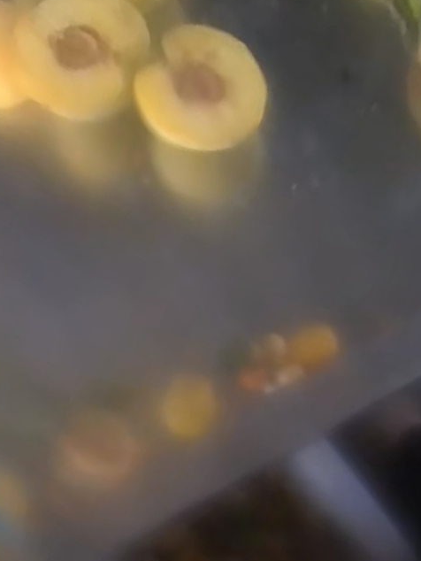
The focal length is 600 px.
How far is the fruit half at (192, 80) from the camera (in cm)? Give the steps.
Edge pixels: (133, 90), (268, 90)
Real span ≈ 7.6 cm
Apparent span = 268 − 133 = 135 px
Distance from the camera = focal length × real span ÷ apparent span = 600 × 7.6 ÷ 135 = 33.8 cm
